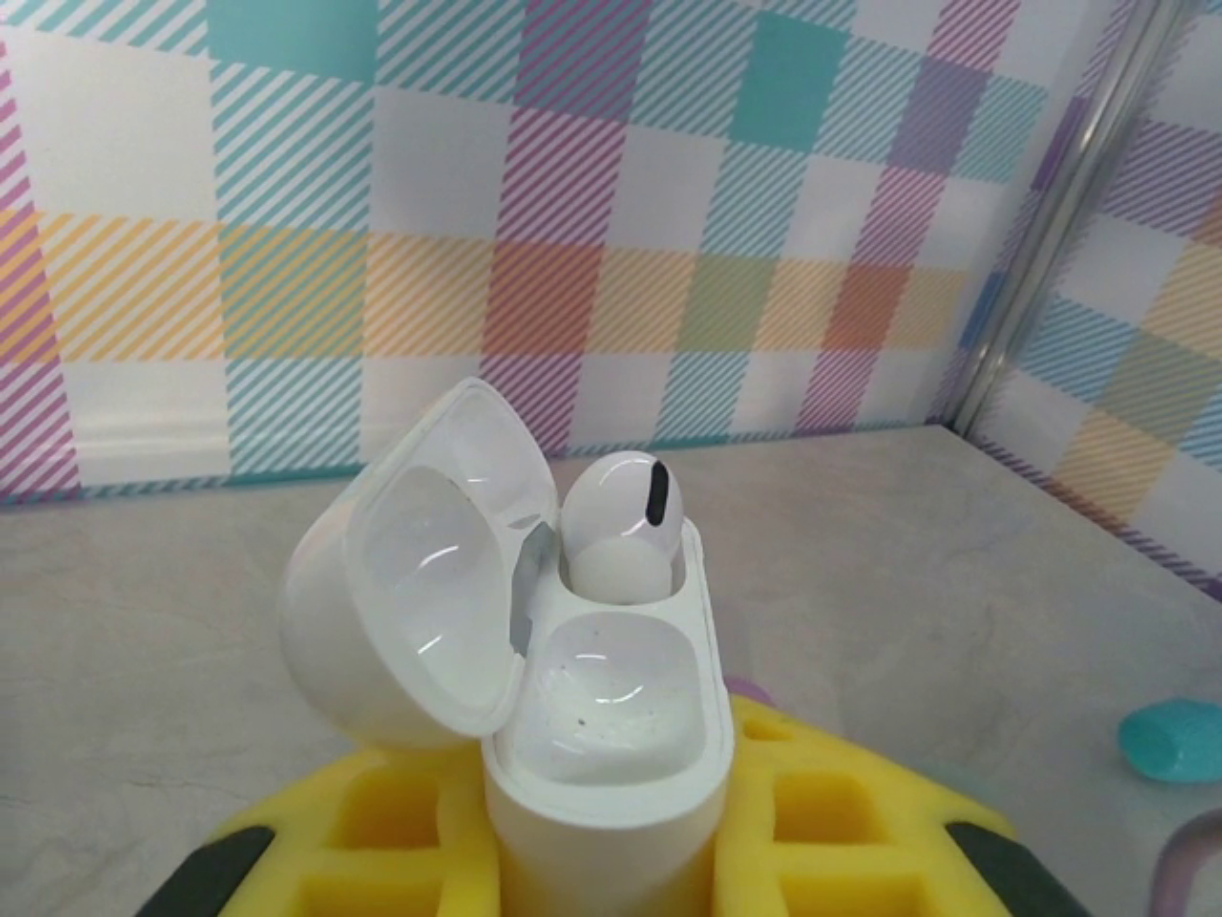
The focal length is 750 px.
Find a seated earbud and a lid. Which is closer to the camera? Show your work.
Seated earbud: pixel (621, 526), depth ≈ 8.6 cm
Lid: pixel (409, 595), depth ≈ 6.0 cm
Compare the depths: 6.0 < 8.6
Closer to the camera: lid
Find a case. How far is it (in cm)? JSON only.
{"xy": [602, 765], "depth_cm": 6.0}
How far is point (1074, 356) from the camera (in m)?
0.791
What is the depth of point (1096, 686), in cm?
49.7
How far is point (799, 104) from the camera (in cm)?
58.4
